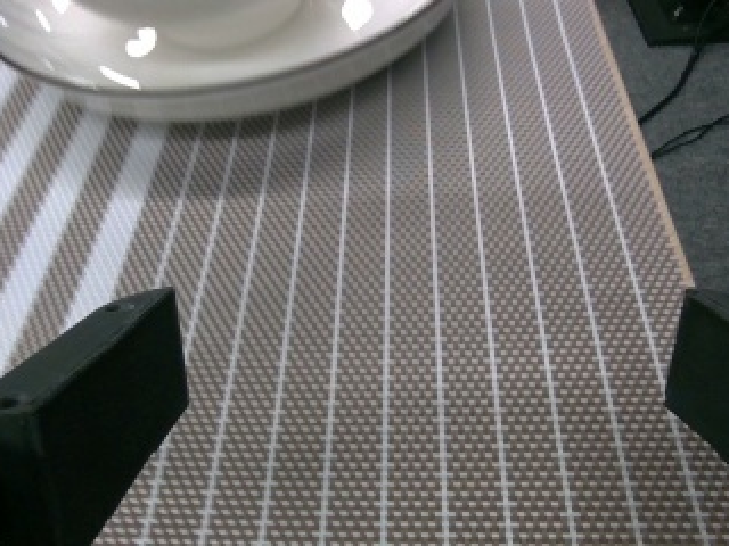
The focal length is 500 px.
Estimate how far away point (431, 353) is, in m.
0.122
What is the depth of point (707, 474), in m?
0.104
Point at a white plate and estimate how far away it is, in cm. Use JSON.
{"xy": [238, 62], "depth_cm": 17.9}
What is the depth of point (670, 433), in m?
0.109
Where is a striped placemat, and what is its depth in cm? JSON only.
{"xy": [406, 237], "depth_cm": 14.1}
